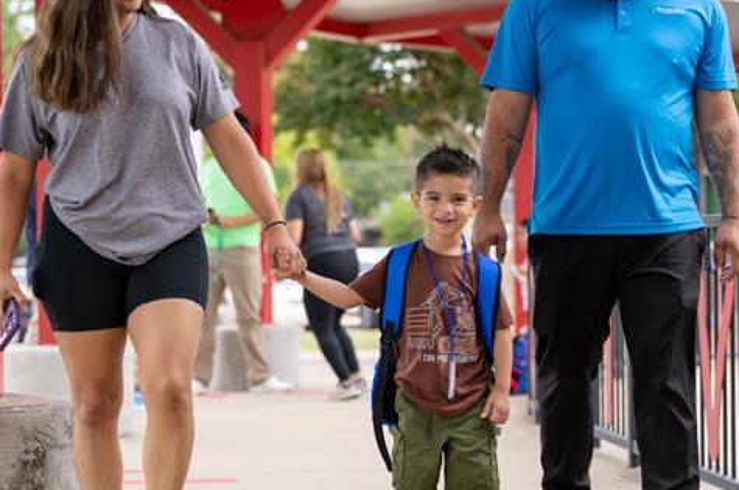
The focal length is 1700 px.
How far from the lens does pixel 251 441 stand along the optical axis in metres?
9.32

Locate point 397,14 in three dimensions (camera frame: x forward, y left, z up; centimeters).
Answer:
(1776, -29, 240)

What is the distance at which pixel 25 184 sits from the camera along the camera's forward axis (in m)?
4.85

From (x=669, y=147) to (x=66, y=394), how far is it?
469 centimetres

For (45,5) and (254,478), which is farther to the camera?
(254,478)

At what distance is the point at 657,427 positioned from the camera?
5.02 meters

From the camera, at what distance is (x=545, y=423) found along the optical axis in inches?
209

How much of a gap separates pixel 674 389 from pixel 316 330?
260 inches

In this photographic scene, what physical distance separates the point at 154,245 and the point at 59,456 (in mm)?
942

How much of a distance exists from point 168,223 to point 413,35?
45.0 ft

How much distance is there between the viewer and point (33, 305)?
12.8 m

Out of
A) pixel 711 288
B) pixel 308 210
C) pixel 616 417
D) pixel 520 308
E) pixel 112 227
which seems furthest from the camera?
pixel 520 308

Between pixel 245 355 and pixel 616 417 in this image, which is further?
pixel 245 355

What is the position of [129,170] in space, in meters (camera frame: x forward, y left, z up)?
(4.66, 0.65, 0.20)

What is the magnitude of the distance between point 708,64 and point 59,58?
6.19 feet

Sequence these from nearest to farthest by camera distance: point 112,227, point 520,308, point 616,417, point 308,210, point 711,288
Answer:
point 112,227, point 711,288, point 616,417, point 308,210, point 520,308

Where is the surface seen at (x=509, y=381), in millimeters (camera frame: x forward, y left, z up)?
(4904, -404, -395)

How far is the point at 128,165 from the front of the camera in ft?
15.3

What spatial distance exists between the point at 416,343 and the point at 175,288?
739mm

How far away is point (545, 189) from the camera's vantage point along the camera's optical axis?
16.6 feet

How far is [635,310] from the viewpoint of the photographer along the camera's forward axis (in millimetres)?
5012

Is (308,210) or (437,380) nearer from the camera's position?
(437,380)

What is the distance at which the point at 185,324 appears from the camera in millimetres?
4653
